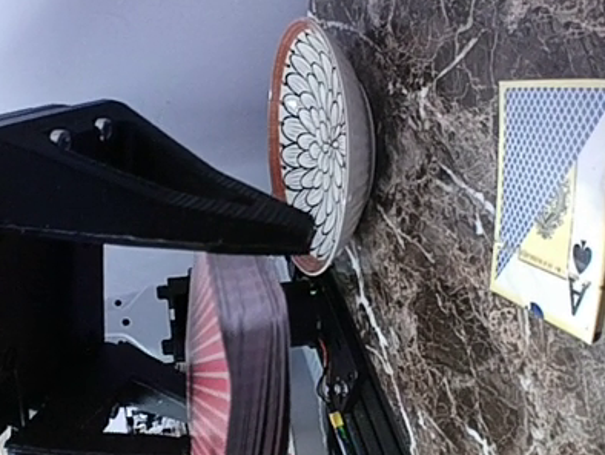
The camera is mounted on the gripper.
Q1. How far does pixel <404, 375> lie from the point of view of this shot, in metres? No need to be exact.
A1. 0.35

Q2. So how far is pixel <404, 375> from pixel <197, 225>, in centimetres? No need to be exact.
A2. 28

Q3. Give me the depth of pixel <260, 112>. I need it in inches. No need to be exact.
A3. 23

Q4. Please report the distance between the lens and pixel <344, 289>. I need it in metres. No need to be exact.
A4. 0.45

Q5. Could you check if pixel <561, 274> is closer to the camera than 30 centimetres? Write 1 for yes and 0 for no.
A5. 1

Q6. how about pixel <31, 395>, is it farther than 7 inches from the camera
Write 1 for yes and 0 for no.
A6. 0

